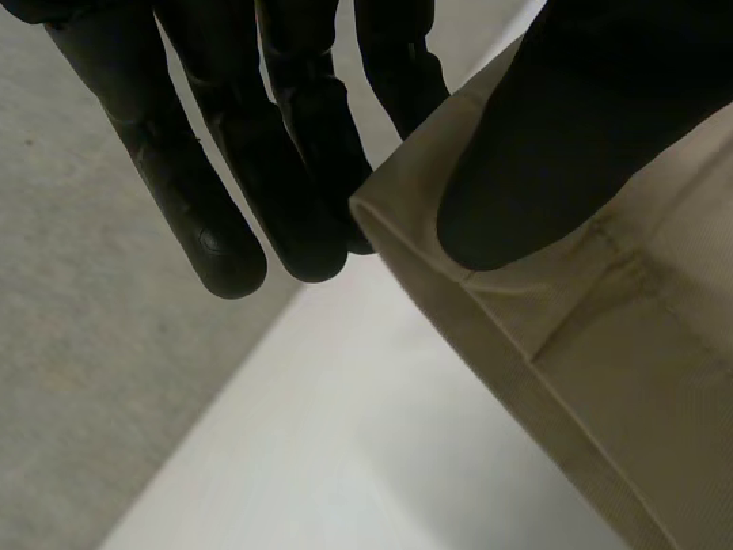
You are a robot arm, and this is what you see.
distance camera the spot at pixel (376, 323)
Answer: about 46.1 centimetres
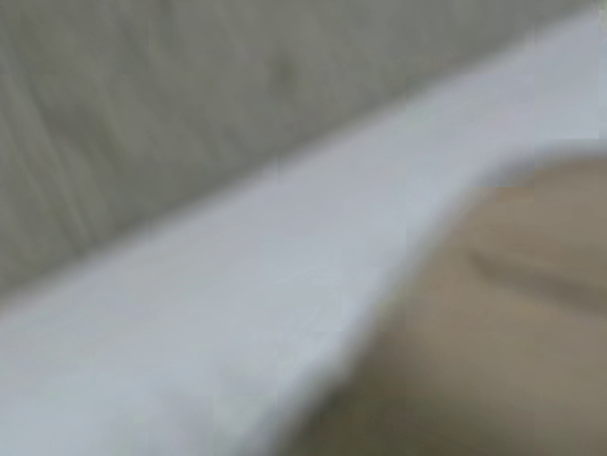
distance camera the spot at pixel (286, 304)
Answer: about 44.4 centimetres
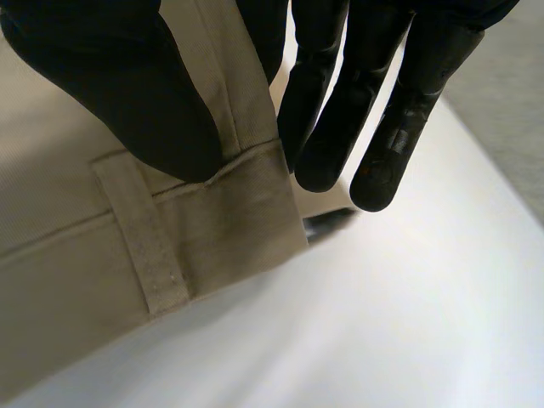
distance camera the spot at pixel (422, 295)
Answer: about 39.1 centimetres
